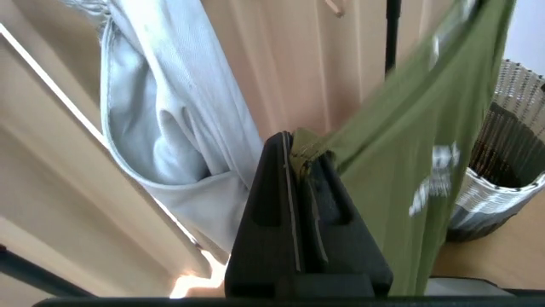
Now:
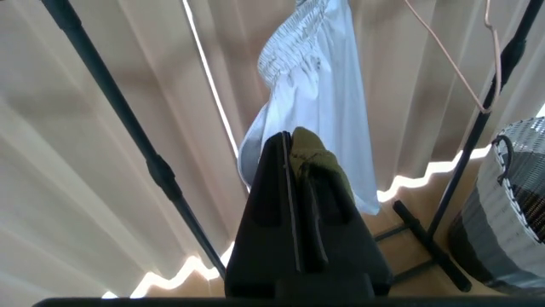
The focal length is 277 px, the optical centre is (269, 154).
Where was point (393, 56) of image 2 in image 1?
[283, 20]
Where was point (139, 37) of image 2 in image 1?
out of view
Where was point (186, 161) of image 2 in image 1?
[64, 201]
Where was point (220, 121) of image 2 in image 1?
[91, 138]
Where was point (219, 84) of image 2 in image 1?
[64, 90]
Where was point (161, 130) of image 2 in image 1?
[0, 168]
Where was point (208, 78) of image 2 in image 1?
[41, 82]
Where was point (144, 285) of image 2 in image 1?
out of view
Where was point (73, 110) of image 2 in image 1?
out of view
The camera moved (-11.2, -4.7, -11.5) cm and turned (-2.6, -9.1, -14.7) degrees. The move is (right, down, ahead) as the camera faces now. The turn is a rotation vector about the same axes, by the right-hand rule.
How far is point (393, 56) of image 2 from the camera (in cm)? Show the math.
Match in image 1: (283, 20)
Lens distortion: small
Corrected for the turn = (283, 20) rotated by (2.6, 9.1, 14.7) degrees = (366, 14)
Parallax in y = 14 - 56 = -42 px
Pixels from centre = 14 - 154 = -140 px
Depth = (focal length * move down - pixels from centre * move ahead) / parallax = (277 * (-4.7) - (-140) * (-11.5)) / (-42) = (-1301.9 - 1610) / (-42) = -2911.9 / (-42) = 69.3 cm
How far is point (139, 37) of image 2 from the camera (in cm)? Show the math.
Match in image 1: out of view, so can't triangulate
Depth ≈ 48.1 cm
